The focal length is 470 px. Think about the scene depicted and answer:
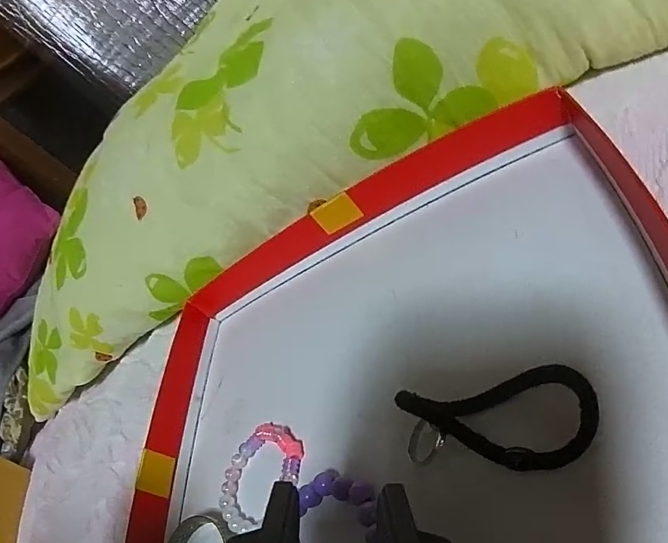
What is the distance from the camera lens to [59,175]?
80.6cm

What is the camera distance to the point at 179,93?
0.354 metres

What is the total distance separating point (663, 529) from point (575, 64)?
24.1cm

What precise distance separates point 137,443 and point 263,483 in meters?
0.166

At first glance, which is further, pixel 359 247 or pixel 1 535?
pixel 1 535

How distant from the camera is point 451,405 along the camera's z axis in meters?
0.157

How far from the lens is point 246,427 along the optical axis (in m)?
0.232

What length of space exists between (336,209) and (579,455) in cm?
18.2

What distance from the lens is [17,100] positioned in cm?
77.0

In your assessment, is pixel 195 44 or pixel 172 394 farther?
pixel 195 44

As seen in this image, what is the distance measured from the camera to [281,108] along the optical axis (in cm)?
28.1

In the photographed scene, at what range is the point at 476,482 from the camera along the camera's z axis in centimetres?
13.7

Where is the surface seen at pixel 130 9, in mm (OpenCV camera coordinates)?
(-384, -537, 757)

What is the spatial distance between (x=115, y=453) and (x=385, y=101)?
32.6cm

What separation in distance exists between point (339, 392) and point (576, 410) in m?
0.106

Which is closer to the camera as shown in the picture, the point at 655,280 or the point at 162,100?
the point at 655,280

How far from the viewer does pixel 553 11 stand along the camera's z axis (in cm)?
21.3

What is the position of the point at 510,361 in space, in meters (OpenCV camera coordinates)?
(0.064, 0.031, 0.159)

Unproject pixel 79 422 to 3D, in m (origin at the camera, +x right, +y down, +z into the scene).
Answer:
(-0.275, 0.150, 0.432)

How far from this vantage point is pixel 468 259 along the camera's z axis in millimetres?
202

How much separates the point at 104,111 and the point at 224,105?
2.623ft

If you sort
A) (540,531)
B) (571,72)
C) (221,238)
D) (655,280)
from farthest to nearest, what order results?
(221,238) → (571,72) → (655,280) → (540,531)

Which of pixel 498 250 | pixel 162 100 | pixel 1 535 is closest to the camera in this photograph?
pixel 498 250
